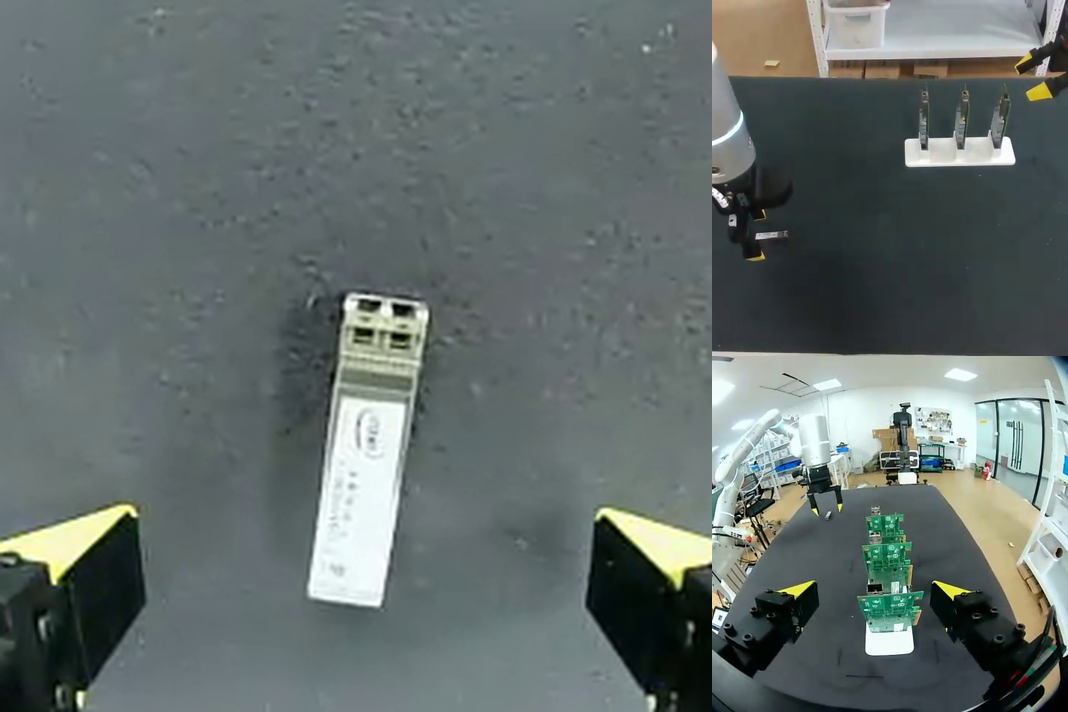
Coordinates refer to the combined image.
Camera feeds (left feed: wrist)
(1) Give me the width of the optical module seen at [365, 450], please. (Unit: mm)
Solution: 14
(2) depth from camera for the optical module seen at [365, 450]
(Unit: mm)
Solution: 103
